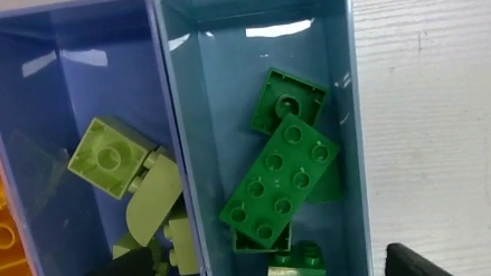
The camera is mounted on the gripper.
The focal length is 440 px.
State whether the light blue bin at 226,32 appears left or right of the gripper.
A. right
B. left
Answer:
B
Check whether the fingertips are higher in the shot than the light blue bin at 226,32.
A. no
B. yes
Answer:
A
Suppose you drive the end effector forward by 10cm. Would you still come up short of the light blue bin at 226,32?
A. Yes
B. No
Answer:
A
